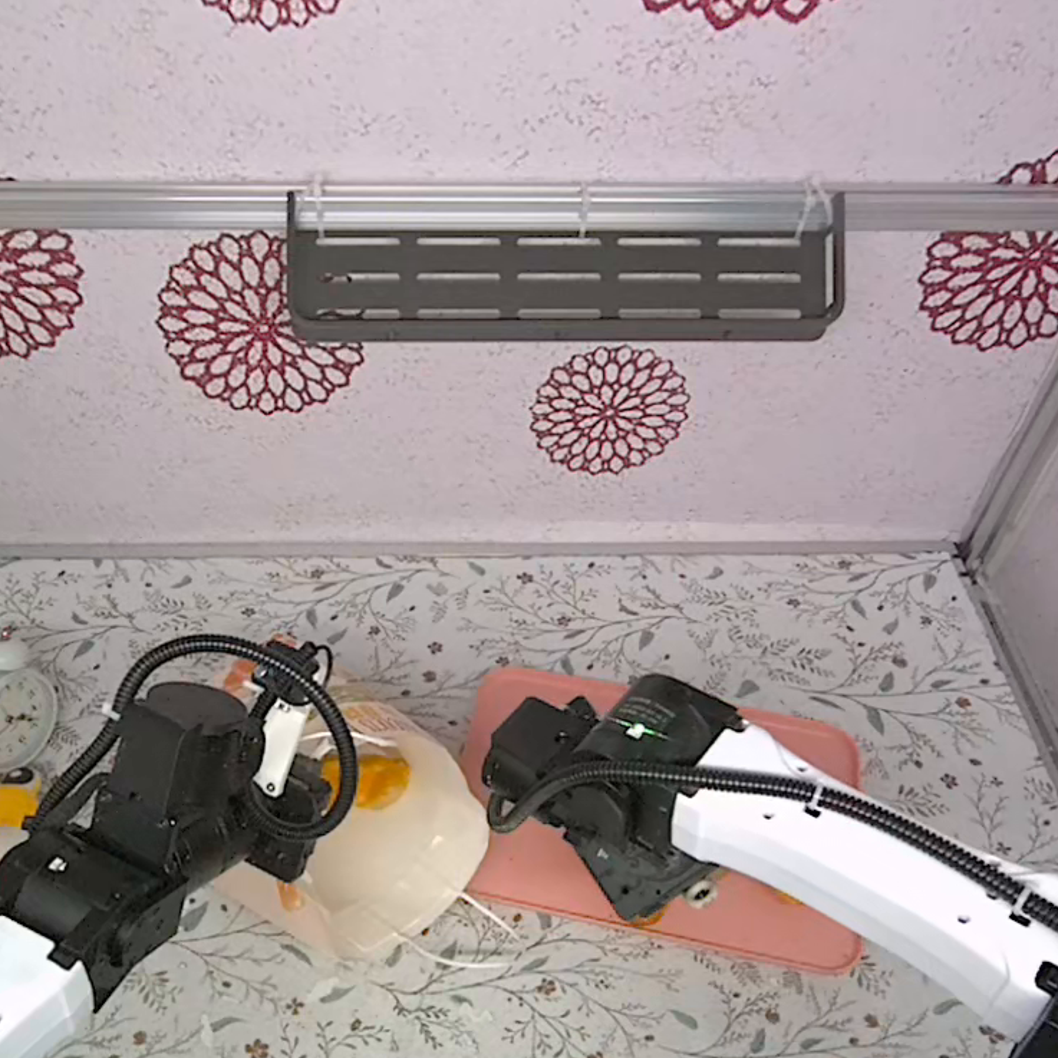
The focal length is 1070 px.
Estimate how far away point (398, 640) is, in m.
1.165
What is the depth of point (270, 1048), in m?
0.881
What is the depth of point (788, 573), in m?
1.227
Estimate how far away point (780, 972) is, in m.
0.918
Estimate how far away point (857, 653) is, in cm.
115.1
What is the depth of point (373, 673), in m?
1.138
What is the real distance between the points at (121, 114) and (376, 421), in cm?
38.6
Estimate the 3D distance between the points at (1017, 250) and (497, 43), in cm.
53.2
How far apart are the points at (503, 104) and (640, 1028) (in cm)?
78.2
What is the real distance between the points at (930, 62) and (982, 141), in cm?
9.4
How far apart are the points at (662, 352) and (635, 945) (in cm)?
58.9
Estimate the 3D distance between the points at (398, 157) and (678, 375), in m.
0.371
